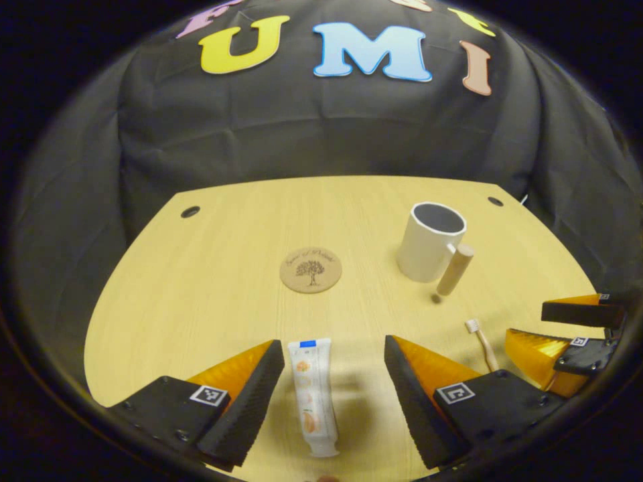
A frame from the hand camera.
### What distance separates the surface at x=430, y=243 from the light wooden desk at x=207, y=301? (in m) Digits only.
0.330

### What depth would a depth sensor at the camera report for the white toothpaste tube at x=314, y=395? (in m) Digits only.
0.166

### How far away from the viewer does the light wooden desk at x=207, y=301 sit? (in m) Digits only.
0.278

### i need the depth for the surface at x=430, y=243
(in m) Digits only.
0.254

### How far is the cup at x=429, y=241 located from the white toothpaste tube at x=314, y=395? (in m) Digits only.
0.250

